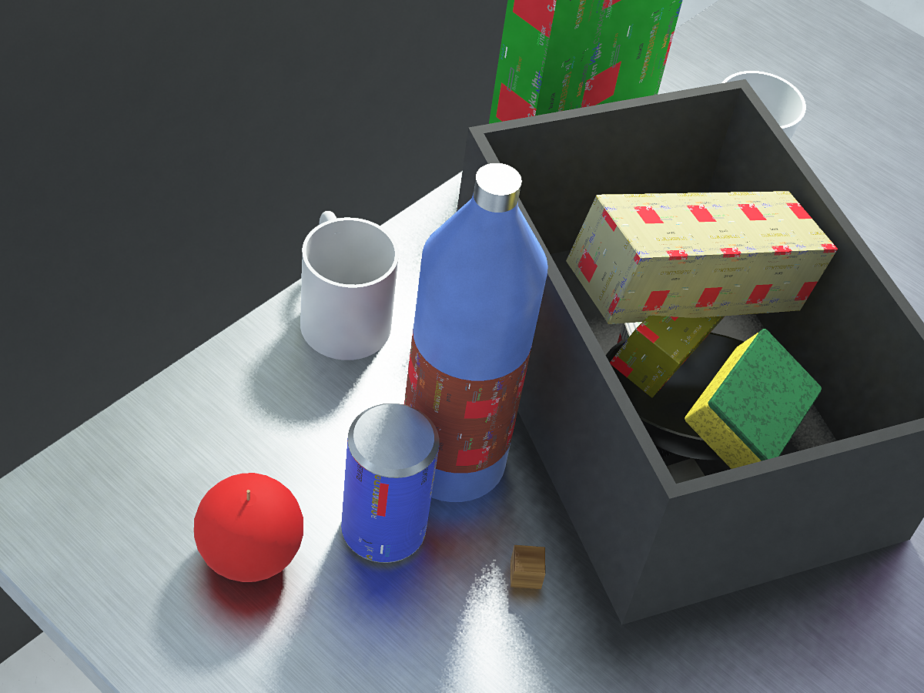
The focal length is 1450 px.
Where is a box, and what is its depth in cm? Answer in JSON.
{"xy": [698, 255], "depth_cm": 108.7}
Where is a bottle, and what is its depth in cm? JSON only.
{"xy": [476, 333], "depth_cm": 99.8}
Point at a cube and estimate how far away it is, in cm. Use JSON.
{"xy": [527, 567], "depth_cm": 109.6}
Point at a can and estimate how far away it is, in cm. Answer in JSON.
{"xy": [388, 481], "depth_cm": 102.6}
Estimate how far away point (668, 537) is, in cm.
101.4
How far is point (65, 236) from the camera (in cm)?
158.3
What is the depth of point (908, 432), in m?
1.029
